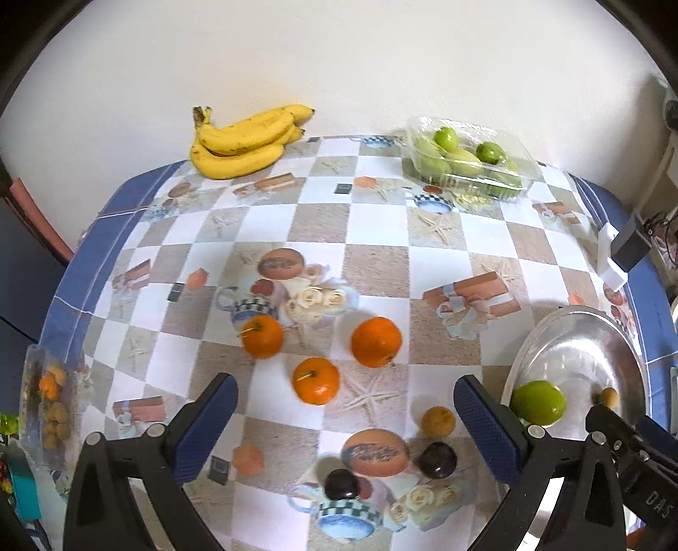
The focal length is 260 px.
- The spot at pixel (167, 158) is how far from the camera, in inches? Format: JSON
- {"result_in": 16.9}
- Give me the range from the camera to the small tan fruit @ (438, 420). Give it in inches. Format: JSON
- {"result_in": 6.5}
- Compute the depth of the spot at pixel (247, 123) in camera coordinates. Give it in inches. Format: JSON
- {"result_in": 13.0}
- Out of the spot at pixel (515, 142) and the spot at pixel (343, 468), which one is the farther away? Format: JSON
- {"result": "spot at pixel (515, 142)"}
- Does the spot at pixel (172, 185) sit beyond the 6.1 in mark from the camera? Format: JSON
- {"result": true}
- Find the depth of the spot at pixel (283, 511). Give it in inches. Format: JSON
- {"result_in": 6.0}
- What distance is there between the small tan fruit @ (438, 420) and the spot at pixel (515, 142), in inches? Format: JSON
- {"result_in": 16.1}
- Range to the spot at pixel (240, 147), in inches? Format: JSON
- {"result_in": 12.7}
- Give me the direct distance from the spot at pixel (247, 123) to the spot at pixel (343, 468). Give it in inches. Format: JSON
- {"result_in": 18.6}
